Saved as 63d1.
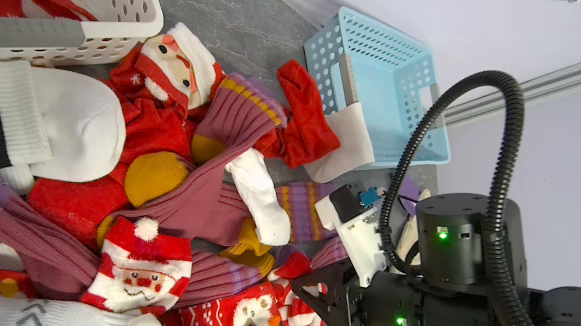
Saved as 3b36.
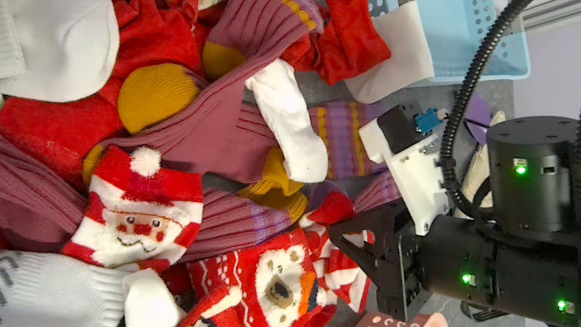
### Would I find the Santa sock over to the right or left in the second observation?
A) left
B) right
A

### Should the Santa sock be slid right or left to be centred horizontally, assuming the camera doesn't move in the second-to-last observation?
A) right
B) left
A

